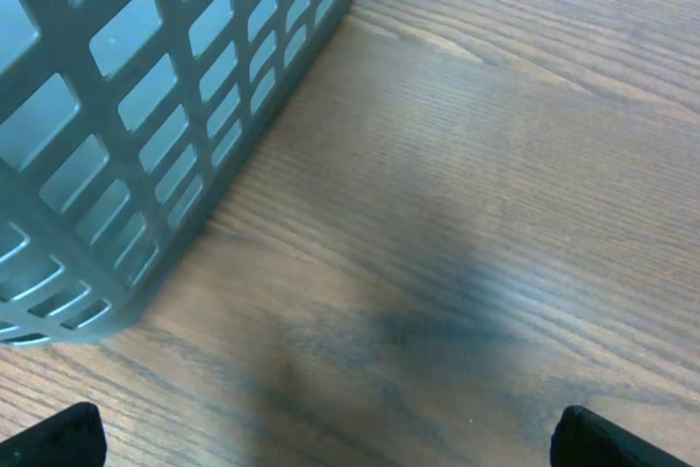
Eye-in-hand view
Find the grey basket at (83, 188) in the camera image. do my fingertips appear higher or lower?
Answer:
lower
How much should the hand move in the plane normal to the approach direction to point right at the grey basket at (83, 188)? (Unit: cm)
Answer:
left 6.9 cm and up 3.2 cm
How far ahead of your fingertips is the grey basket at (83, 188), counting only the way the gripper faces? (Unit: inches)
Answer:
2.4 in
